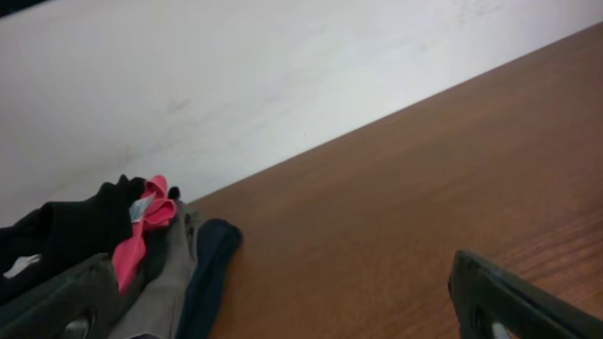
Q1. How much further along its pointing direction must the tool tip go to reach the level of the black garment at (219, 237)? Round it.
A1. 27 centimeters

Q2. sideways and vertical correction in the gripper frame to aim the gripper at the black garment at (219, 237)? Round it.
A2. 8 centimeters to the left and 22 centimeters down

